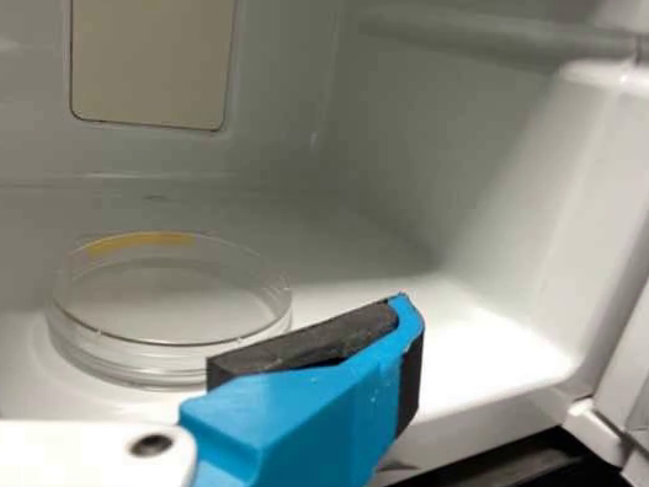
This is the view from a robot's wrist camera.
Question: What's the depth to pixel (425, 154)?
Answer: approximately 330 millimetres

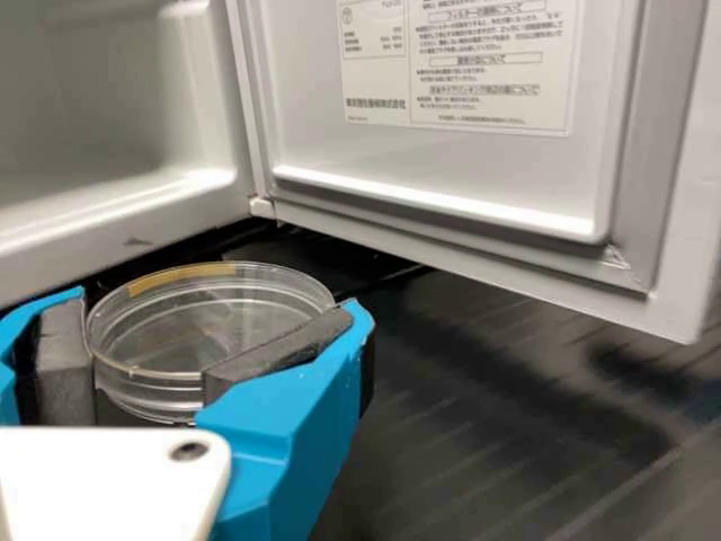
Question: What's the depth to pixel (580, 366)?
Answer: approximately 274 millimetres

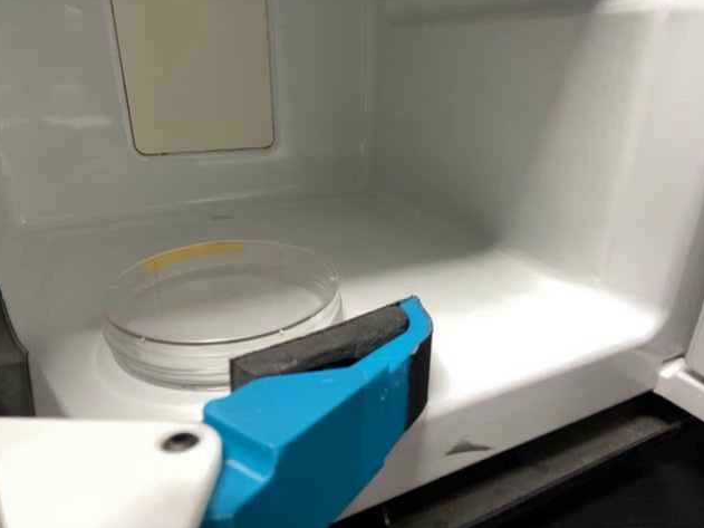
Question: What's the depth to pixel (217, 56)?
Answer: approximately 343 millimetres

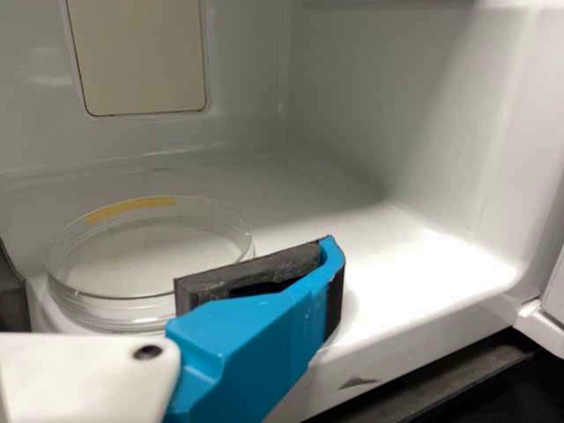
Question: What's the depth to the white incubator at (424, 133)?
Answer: approximately 231 millimetres

